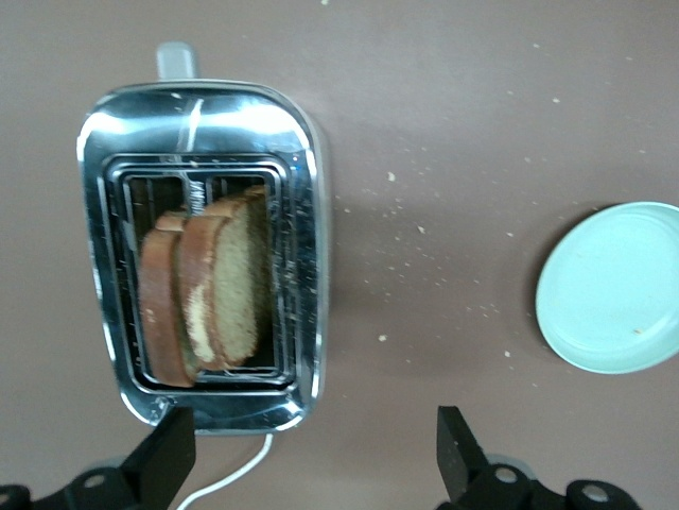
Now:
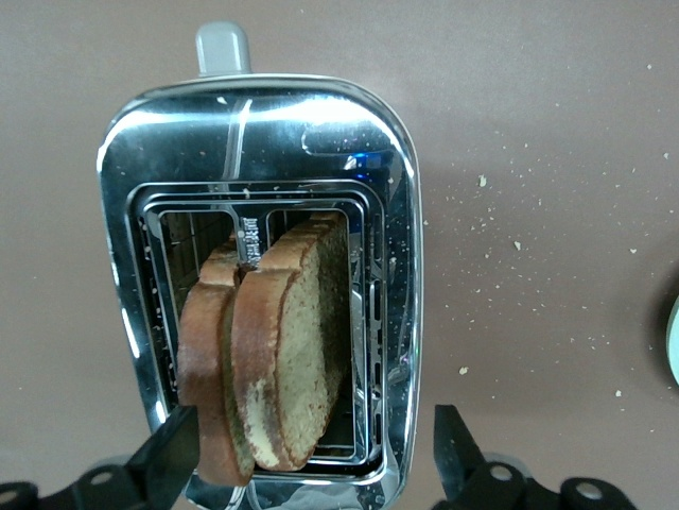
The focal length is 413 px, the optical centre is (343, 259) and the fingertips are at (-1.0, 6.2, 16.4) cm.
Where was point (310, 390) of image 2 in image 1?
[240, 313]
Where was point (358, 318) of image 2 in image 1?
[276, 259]
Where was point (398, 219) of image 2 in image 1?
[303, 183]
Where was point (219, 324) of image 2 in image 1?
[170, 251]
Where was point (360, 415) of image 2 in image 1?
[279, 338]
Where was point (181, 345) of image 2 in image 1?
[141, 266]
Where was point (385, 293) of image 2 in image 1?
[295, 239]
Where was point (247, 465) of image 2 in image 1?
[191, 370]
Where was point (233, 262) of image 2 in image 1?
[182, 216]
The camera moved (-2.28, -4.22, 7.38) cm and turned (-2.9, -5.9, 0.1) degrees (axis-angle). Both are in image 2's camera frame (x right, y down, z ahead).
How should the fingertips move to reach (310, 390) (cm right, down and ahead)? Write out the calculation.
In image 1: (240, 313)
Lens distortion: small
Without the rotation = (240, 313) rotated by (2.9, 5.9, -0.1) degrees = (285, 291)
Shift in y = 291 - 390 = -99 px
Pixels from centre = 291 - 259 = 32 px
Depth = (focal length × move down - pixels from centre × move ahead) / shift = (413 × (-4.22) - 32 × 7.38) / (-99) = (-1742.86 - 236.16) / (-99) = -1979.02 / (-99) = 20.0 cm
Right of the camera = (x - centre x) × depth / focal length = (310 - 343) × 20.0 / 413 = -1.6 cm
Down from the camera = (y - centre y) × depth / focal length = (390 - 259) × 20.0 / 413 = 6.3 cm
From the fingertips = (right, down, depth) - fingertips = (-1.6, 6.3, 20.0) - (-1.0, 6.2, 16.4) = (-0.6, 0.1, 3.6) cm
Would closing now pinch that exact spot? no
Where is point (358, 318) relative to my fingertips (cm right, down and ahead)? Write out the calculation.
In image 1: (276, 259)
Lens distortion: small
Without the rotation = (276, 259) rotated by (2.9, 5.9, -0.1) degrees = (319, 238)
Shift in y = 238 - 318 = -80 px
Pixels from centre = 238 - 259 = -21 px
Depth = (focal length × move down - pixels from centre × move ahead) / shift = (413 × (-4.22) - (-21) × 7.38) / (-80) = (-1742.86 - (-154.98)) / (-80) = -1587.88 / (-80) = 19.8 cm
Right of the camera = (x - centre x) × depth / focal length = (358 - 343) × 19.8 / 413 = 0.7 cm
Down from the camera = (y - centre y) × depth / focal length = (318 - 259) × 19.8 / 413 = 2.8 cm
From the fingertips = (right, down, depth) - fingertips = (0.7, 2.8, 19.8) - (-1.0, 6.2, 16.4) = (1.7, -3.4, 3.4) cm
Would closing now pinch that exact spot? no
